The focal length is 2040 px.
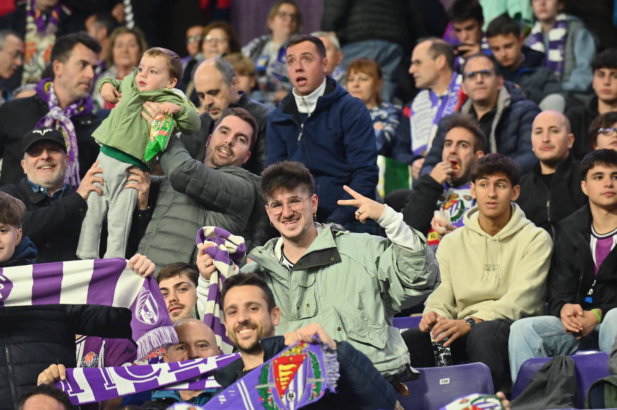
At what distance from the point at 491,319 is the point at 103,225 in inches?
99.7

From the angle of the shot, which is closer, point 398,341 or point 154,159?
point 398,341

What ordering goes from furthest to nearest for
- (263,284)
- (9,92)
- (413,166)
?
(9,92) → (413,166) → (263,284)

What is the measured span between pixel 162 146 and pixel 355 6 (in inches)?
379

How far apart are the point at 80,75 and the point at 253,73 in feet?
11.8

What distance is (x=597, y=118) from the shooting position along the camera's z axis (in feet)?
48.1

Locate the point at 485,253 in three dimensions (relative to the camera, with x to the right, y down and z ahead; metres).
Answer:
(1.07, 0.30, 12.43)

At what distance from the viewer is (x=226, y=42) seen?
19.4m

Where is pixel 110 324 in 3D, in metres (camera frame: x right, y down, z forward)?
(-1.03, 0.63, 10.64)

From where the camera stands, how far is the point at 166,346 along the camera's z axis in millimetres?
10454

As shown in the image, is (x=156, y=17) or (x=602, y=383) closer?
(x=602, y=383)

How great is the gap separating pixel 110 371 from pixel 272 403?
5.79 ft

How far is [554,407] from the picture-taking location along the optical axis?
33.2 feet

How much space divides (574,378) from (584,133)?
5.76 metres

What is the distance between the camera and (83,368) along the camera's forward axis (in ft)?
33.1

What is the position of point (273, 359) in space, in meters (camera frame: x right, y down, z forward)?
(-0.15, 0.65, 8.57)

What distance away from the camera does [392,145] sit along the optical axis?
1767cm

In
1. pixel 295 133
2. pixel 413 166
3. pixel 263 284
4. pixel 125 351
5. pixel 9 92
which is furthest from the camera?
pixel 9 92

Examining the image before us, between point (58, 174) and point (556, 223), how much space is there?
11.0 feet

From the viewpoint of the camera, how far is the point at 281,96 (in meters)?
19.5

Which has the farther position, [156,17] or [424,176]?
[156,17]

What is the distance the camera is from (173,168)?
11.8 metres

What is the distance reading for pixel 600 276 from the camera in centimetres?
1189
